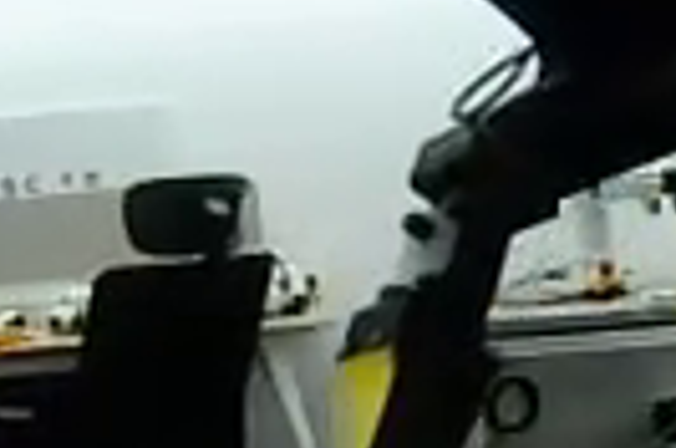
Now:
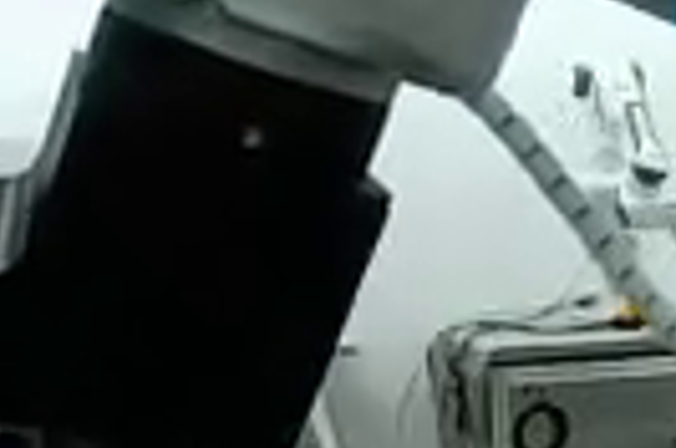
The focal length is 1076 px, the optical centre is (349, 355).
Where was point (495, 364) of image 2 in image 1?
hidden
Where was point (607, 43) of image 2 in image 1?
hidden
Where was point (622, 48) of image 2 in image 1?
hidden
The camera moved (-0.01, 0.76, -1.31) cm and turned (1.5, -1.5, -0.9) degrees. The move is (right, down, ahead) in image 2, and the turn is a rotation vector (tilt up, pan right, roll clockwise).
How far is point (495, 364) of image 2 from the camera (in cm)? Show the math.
In image 1: hidden, so can't triangulate
Depth ~ 222.3 cm
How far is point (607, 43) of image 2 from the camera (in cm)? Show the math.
In image 1: hidden, so can't triangulate
Depth ~ 300.8 cm
